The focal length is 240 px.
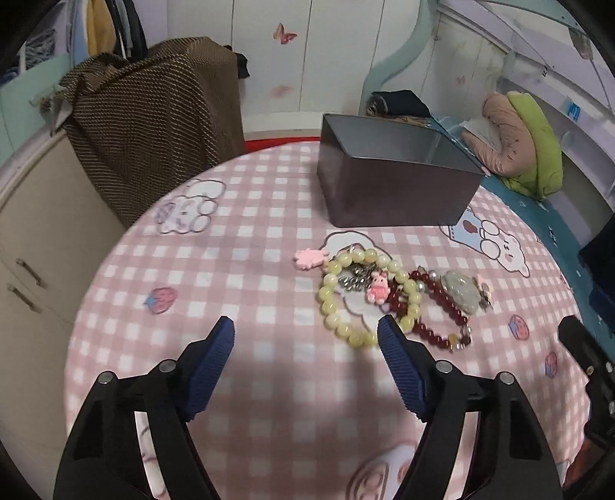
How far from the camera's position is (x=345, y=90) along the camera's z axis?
3.900 feet

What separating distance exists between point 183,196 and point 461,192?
274mm

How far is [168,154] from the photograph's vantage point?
0.540 m

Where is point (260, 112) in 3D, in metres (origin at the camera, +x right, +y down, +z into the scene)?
(-0.294, -0.870, 1.217)

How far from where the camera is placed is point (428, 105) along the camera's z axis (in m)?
1.278

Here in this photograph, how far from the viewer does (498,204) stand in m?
0.264

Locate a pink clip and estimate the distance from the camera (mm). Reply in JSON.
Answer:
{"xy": [310, 257], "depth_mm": 175}

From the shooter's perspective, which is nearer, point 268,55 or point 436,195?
point 436,195

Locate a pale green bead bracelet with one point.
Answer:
[331, 304]

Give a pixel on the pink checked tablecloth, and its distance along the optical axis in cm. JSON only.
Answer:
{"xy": [250, 292], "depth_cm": 15.9}

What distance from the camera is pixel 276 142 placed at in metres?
1.068

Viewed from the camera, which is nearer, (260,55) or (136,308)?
(136,308)

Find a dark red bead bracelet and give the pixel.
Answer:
[442,300]

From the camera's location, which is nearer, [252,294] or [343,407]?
[343,407]

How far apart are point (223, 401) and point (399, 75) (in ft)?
5.561

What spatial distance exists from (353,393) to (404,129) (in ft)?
0.833

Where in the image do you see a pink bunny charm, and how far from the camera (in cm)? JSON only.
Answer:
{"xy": [378, 287], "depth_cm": 16.2}

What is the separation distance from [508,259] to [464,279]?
0.352ft

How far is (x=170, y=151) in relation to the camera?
1.751ft

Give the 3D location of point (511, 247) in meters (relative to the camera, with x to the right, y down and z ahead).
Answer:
(0.247, -0.013, 0.213)

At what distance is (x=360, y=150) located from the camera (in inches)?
9.44

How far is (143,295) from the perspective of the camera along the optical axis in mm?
148

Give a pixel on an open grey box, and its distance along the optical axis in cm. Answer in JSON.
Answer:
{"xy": [388, 192], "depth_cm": 17.6}
